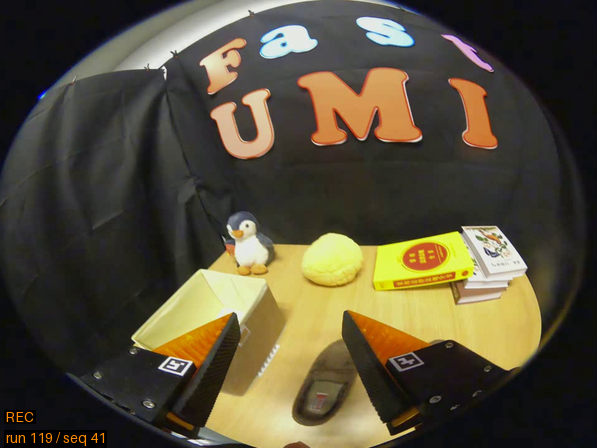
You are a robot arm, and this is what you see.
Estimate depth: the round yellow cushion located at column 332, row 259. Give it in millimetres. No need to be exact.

Roughly 494 mm

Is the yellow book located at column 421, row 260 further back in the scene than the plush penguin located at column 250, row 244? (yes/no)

No

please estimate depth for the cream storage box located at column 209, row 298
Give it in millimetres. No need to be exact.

Roughly 441 mm

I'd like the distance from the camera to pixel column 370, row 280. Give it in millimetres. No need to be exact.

Roughly 514 mm

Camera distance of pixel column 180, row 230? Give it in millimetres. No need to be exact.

Roughly 909 mm

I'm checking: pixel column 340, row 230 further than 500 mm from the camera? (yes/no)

Yes

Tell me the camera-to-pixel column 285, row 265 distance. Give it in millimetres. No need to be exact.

Roughly 661 mm

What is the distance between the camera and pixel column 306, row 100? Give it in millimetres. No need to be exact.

Roughly 576 mm

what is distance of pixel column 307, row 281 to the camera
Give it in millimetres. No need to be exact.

Roughly 565 mm

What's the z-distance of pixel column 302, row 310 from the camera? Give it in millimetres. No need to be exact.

Roughly 463 mm

